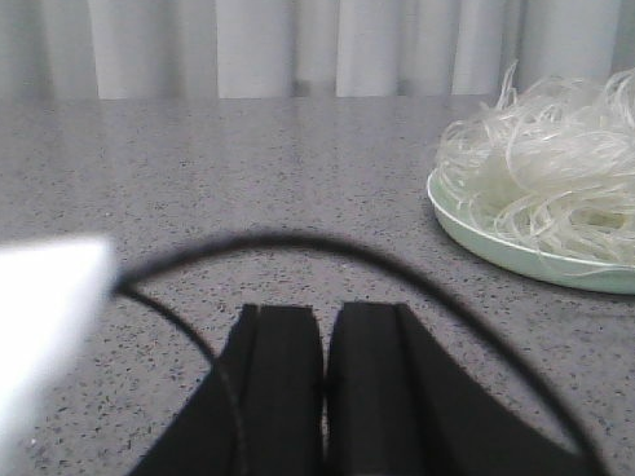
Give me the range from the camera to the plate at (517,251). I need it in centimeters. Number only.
31

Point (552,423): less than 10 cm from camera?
no

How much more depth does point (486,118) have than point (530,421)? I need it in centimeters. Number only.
13

